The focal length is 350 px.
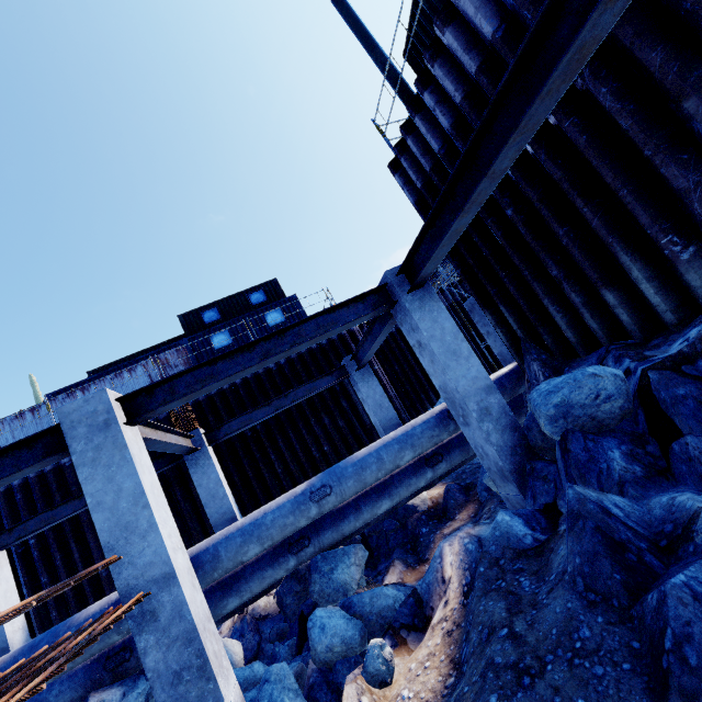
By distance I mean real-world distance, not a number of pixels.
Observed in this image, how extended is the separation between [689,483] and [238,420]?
29.8 feet

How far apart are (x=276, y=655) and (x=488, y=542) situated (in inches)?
188

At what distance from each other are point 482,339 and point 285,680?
781 inches

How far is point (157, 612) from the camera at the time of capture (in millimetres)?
3980

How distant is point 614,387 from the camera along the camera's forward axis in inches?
156

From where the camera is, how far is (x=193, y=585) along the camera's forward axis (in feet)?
14.6

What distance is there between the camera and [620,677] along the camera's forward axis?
207cm

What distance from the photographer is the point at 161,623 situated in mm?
3957

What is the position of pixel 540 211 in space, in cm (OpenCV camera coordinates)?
(304, -224, 563)

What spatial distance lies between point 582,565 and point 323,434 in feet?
39.9

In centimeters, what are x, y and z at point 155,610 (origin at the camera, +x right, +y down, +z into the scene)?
(-222, 294, 398)

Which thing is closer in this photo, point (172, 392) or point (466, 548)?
point (466, 548)

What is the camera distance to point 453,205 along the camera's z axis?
422 cm

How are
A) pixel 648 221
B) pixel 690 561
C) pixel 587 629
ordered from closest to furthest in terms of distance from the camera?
pixel 690 561 < pixel 587 629 < pixel 648 221

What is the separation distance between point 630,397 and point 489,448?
77.4 inches

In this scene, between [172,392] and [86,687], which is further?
[86,687]

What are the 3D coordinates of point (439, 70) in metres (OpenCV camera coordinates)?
(1.56, -4.95, 6.20)

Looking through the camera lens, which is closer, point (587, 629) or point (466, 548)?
point (587, 629)

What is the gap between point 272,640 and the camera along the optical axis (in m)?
6.65

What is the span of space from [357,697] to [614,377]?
4573 mm

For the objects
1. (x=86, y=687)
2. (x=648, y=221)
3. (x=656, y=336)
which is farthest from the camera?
(x=86, y=687)

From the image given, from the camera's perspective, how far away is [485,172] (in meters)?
3.62

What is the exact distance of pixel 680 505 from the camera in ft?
8.91
